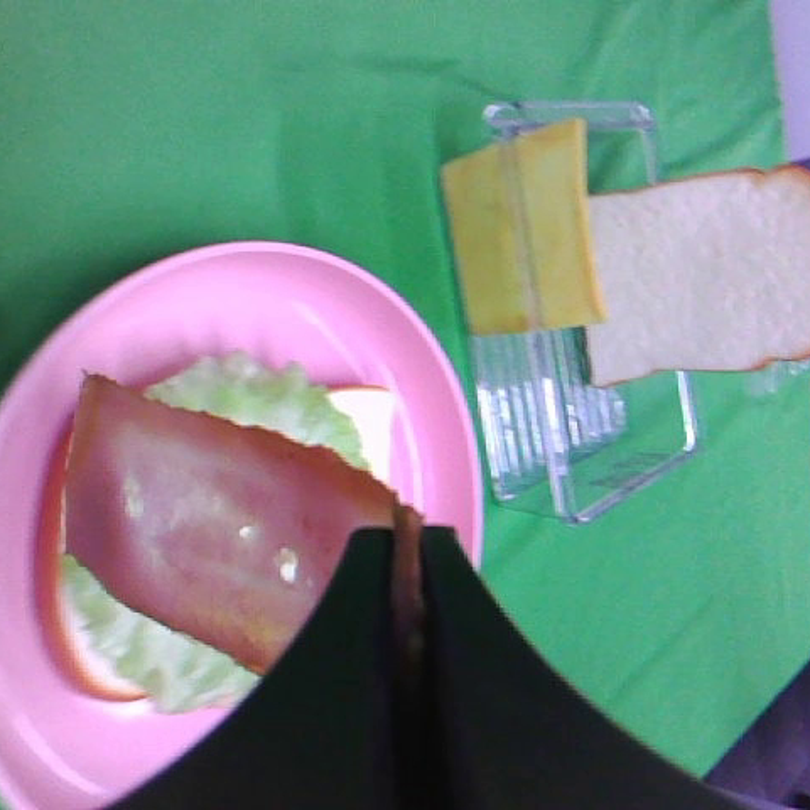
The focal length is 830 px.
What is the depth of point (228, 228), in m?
0.317
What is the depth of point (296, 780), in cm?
6.2
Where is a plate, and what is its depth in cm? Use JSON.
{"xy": [49, 746], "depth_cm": 24.3}
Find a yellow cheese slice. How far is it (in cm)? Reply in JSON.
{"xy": [518, 193], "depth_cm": 36.5}
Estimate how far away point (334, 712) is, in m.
0.073
